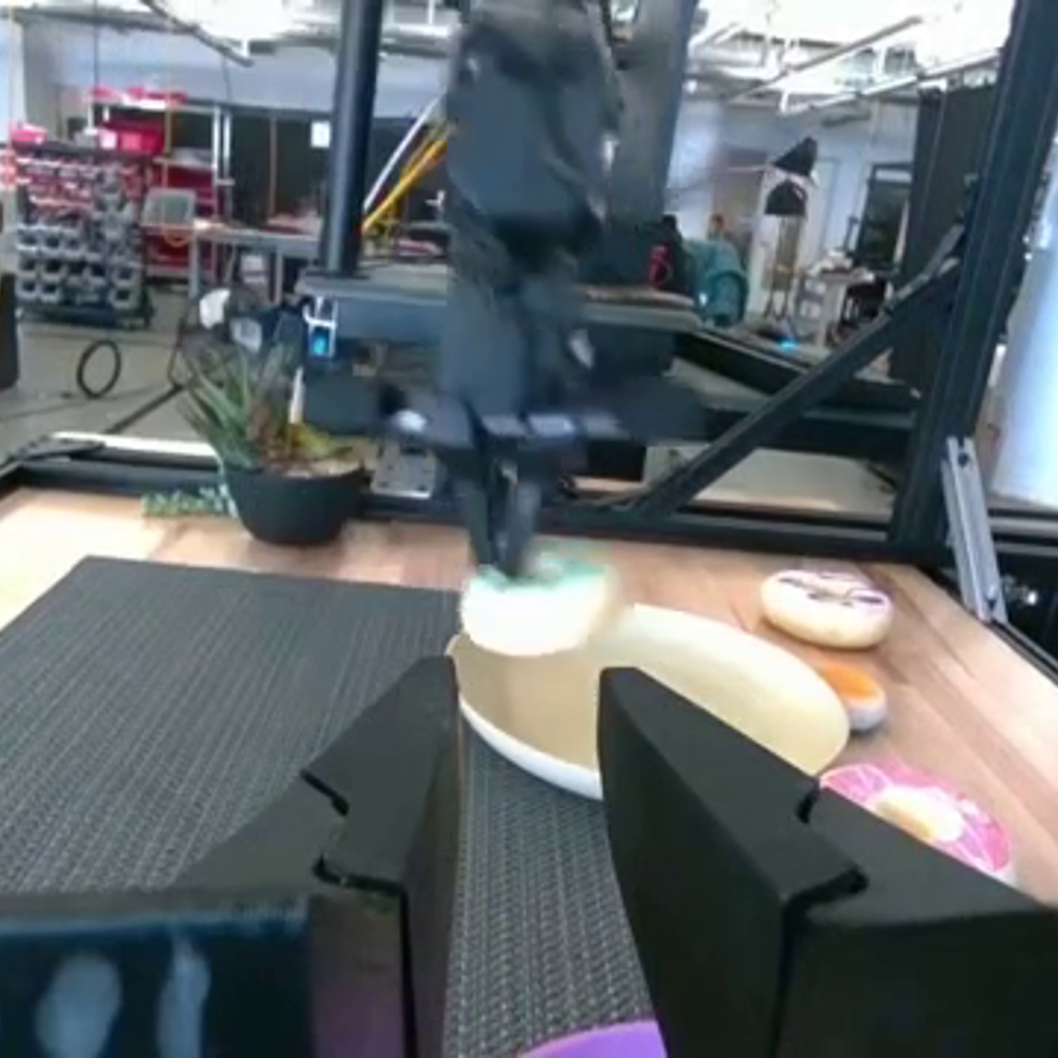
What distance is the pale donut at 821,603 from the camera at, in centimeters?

56.3

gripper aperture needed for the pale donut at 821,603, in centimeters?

7.3

